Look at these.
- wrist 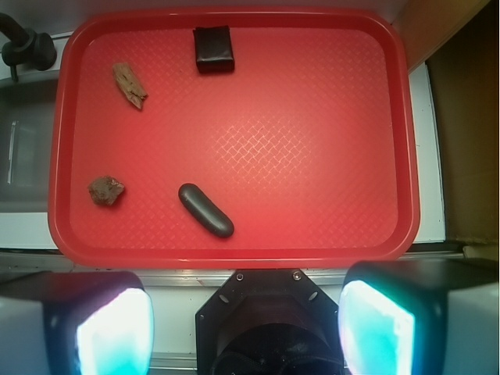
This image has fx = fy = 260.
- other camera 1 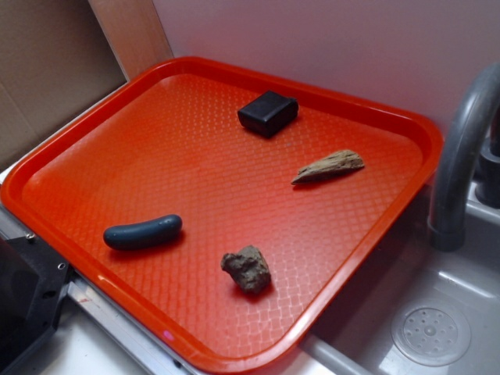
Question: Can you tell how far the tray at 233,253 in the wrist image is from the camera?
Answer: 28.1 centimetres

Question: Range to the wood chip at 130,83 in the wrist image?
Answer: 30.1 centimetres

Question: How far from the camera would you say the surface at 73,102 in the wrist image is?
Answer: 30.7 centimetres

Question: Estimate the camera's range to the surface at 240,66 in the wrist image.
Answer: 30.9 centimetres

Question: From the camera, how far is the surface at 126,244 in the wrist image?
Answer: 29.1 centimetres

